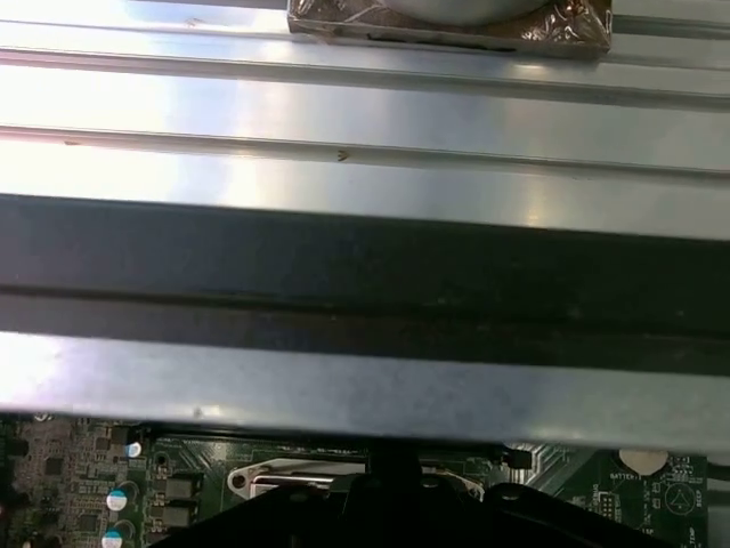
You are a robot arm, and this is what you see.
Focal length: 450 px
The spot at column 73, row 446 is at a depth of 181 mm.
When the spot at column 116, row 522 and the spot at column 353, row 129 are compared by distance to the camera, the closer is the spot at column 116, row 522.
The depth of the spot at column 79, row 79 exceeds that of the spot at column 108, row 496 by 54 mm.
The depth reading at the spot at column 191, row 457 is 181 mm.
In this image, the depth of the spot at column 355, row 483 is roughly 112 mm.
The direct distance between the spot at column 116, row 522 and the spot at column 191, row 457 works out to 37 mm.
